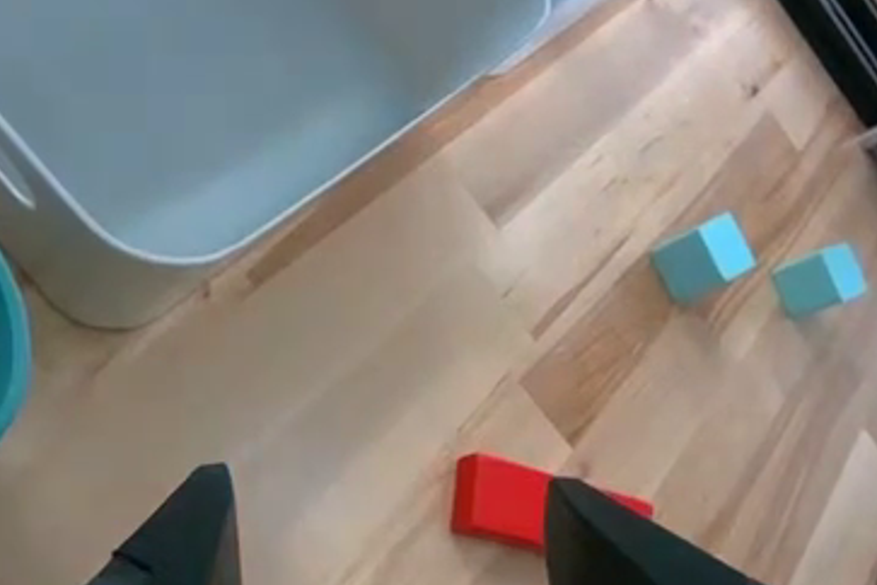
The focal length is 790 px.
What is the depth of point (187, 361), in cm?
26.0
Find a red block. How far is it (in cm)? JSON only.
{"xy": [501, 487], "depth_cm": 29.2}
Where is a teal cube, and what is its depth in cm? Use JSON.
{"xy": [704, 257], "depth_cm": 36.6}
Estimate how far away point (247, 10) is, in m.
0.305
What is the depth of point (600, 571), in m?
0.085
